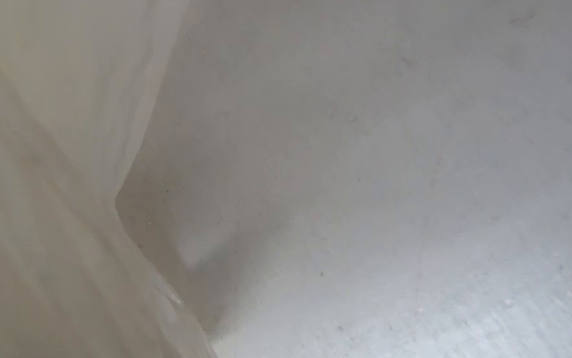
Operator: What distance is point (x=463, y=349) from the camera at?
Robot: Roughly 0.171 metres.
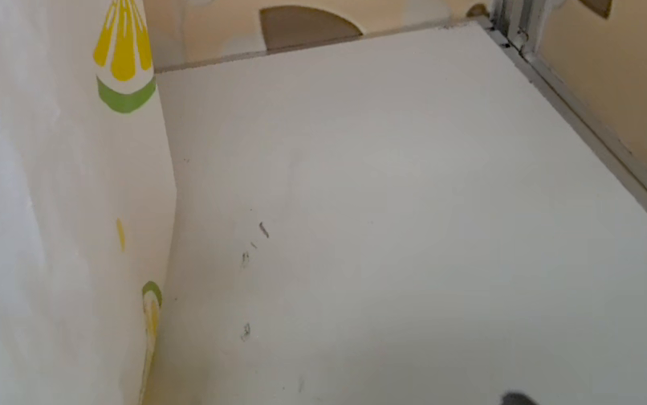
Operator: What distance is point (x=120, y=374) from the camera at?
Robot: Roughly 0.196 metres.
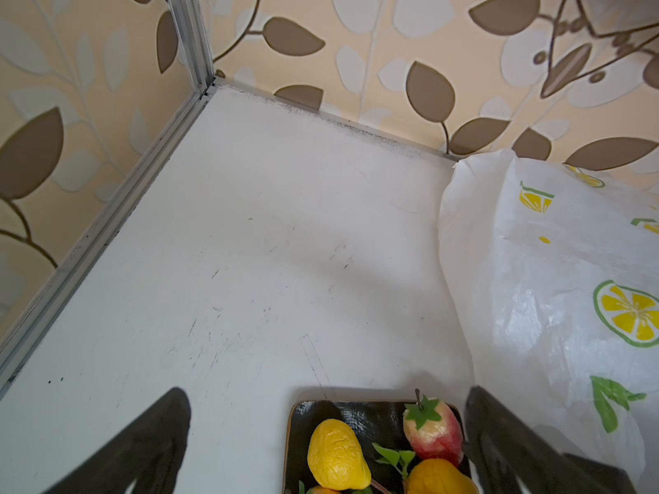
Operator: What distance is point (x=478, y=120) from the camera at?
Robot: Roughly 0.499 metres.
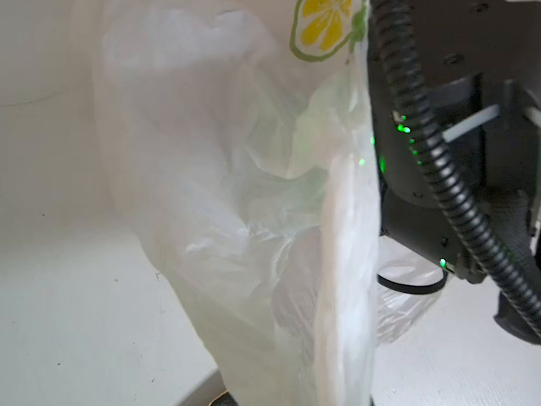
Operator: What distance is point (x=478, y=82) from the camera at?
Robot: Roughly 0.097 metres.
